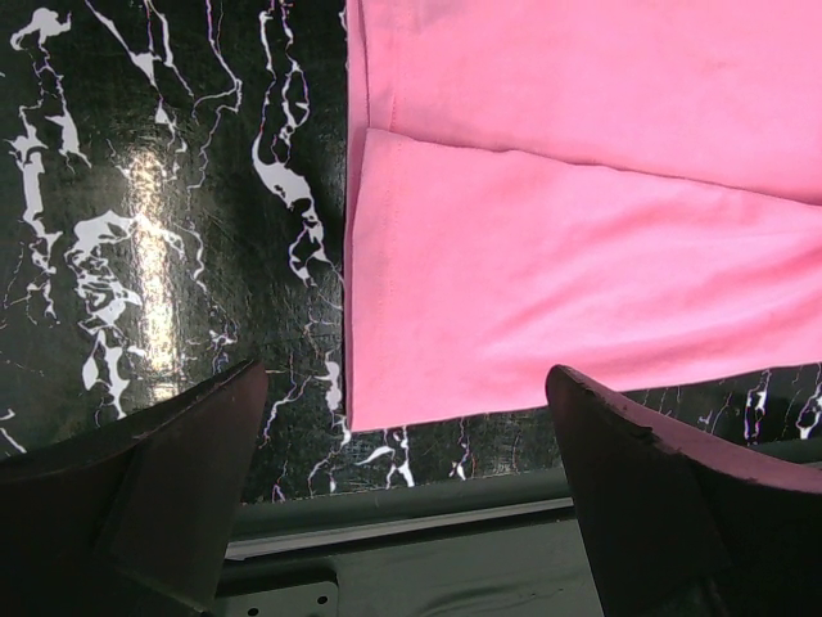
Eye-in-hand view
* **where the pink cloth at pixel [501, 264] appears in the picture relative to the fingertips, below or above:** above
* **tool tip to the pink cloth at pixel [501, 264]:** 5.5 inches
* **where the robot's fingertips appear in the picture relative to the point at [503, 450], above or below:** above
